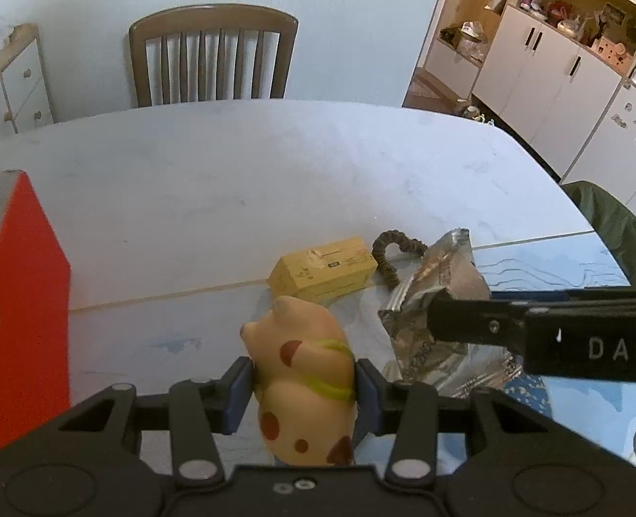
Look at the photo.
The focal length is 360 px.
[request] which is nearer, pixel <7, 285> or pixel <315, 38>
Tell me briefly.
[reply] The closer one is pixel <7, 285>.
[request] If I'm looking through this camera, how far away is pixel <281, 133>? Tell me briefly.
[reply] Around 17 inches.
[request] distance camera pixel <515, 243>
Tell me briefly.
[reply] I'd estimate 15 inches.
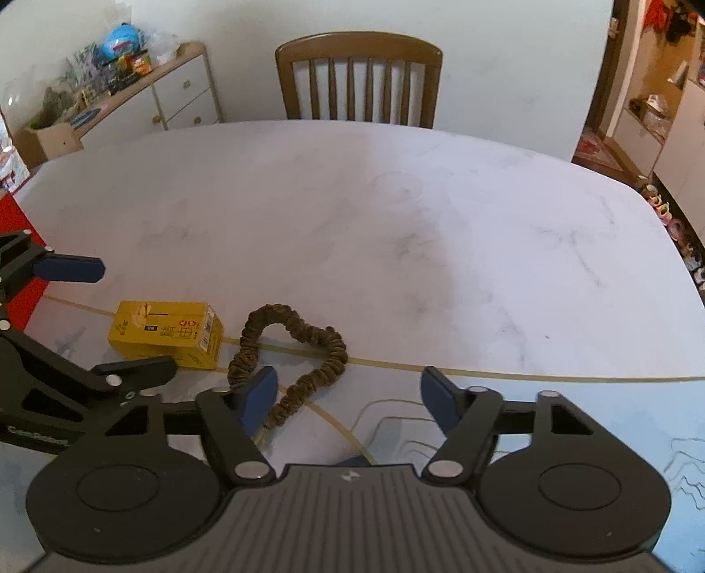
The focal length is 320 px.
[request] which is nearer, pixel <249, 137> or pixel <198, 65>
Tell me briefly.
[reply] The closer one is pixel <249, 137>.
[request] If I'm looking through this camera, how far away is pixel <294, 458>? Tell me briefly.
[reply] Around 6 inches.
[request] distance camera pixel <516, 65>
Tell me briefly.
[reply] I'd estimate 28 inches.
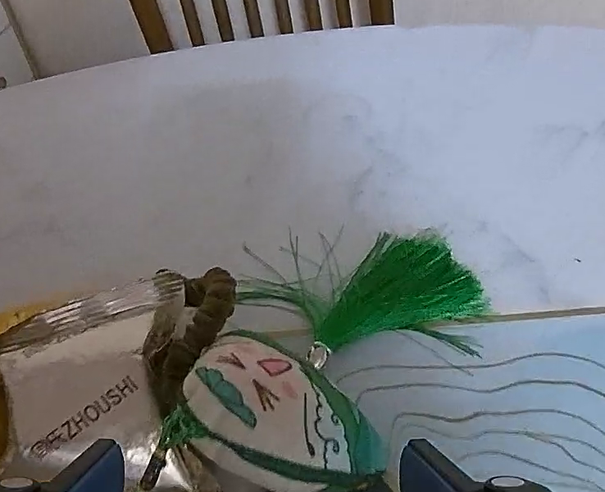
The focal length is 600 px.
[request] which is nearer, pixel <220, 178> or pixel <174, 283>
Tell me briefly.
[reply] The closer one is pixel <174, 283>.
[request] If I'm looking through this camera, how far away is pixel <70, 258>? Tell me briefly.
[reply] Around 13 inches.
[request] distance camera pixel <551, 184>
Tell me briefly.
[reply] I'd estimate 12 inches.
